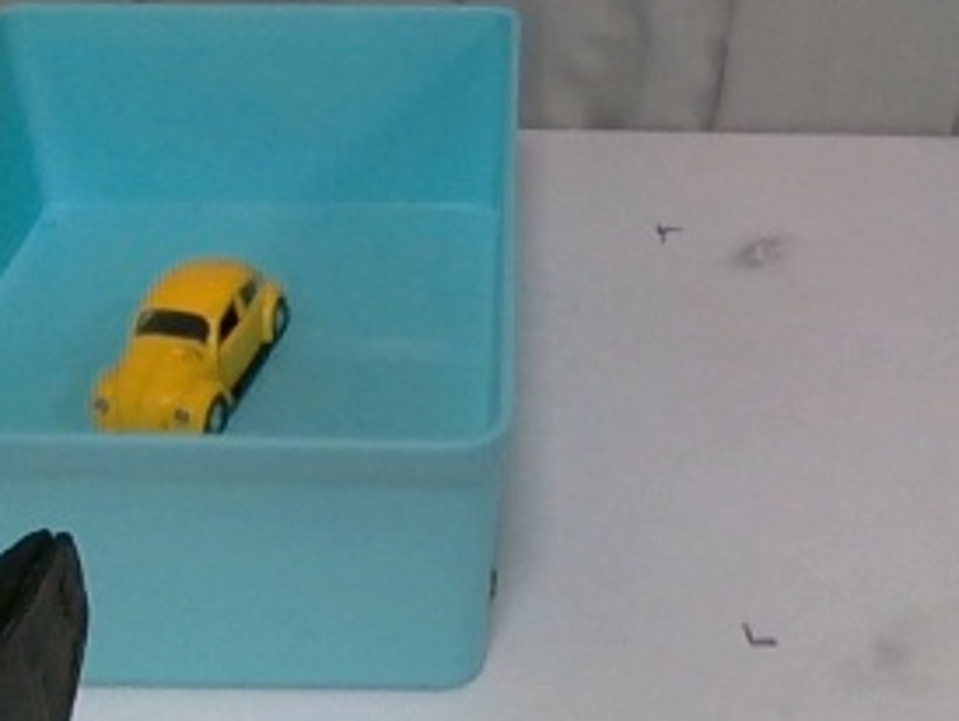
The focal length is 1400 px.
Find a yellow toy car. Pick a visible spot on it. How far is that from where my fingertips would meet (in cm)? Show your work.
Where the fingertips would meet: at (622, 542), depth ≈ 10.2 cm
Yellow toy car: at (208, 323), depth ≈ 50.0 cm
Ahead = object depth − fingertip depth = 50.0 − 10.2 = 39.8 cm
Right of the fingertips ≈ -11.3 cm
Down from the fingertips ≈ 0.6 cm
Distance = √(ahead² + right² + down²) = √(39.8² + (-11.3)² + 0.6²) = 41.4 cm
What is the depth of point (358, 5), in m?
0.616
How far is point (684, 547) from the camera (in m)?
0.478
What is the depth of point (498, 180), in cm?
60.7
